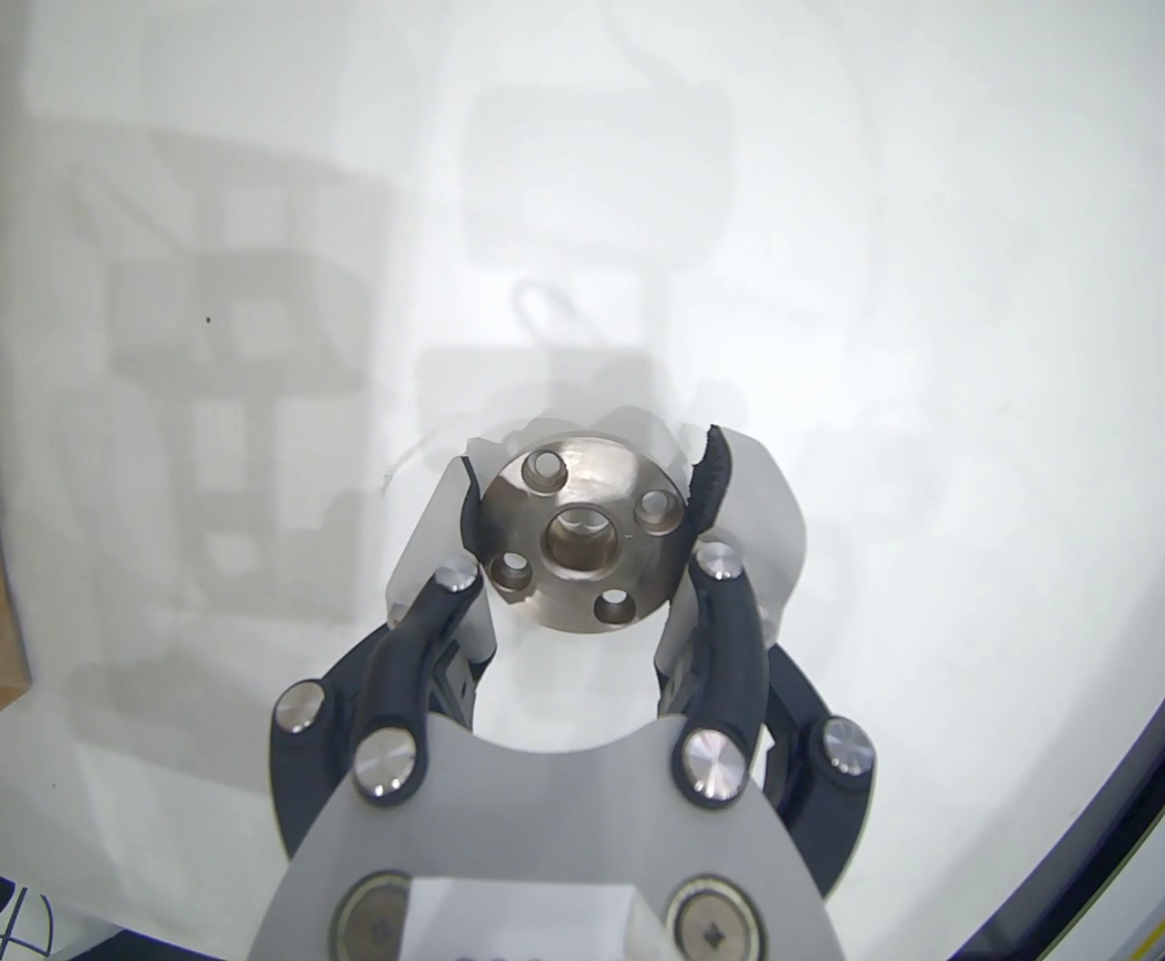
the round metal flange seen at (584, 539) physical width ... 0.045 metres
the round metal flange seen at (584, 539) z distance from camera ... 0.101 metres
